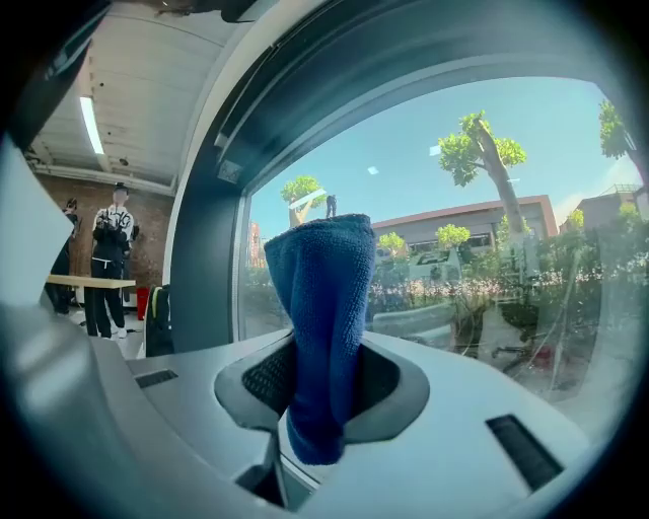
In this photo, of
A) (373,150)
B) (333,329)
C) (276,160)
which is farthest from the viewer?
(276,160)

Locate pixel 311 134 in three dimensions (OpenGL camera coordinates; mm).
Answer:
(-18, 172, -182)

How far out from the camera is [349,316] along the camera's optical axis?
0.07 metres

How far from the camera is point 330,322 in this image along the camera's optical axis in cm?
7.5

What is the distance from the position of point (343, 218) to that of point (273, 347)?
82 millimetres

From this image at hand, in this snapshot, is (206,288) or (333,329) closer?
(333,329)

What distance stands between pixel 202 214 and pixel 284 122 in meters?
0.23

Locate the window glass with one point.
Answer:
[477, 253]

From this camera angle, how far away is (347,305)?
74 millimetres

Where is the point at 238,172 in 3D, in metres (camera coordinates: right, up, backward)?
(-0.179, 0.175, -0.273)

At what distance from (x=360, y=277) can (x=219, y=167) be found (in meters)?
0.34

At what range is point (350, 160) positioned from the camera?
17.7cm

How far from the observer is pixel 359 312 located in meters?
0.07

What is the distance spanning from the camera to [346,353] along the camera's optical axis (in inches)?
2.73

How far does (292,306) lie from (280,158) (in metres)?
0.25

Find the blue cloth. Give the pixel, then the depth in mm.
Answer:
[322,314], 76 mm

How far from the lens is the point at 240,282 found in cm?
29.8

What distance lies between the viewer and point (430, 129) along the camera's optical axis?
11.6 cm

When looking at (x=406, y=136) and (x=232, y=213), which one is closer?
(x=406, y=136)
